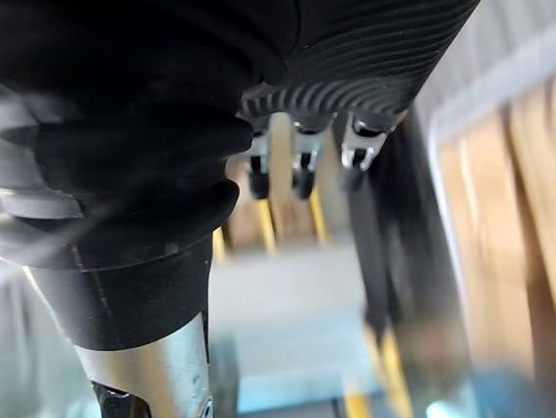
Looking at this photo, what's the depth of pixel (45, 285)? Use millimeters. 65 millimeters
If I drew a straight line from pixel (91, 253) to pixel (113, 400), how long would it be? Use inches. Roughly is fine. 2 inches
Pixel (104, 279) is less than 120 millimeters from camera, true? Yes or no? Yes
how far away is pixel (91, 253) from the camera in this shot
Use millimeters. 58 millimeters
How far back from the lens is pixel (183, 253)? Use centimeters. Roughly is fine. 7 centimeters
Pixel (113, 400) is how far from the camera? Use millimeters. 84 millimeters
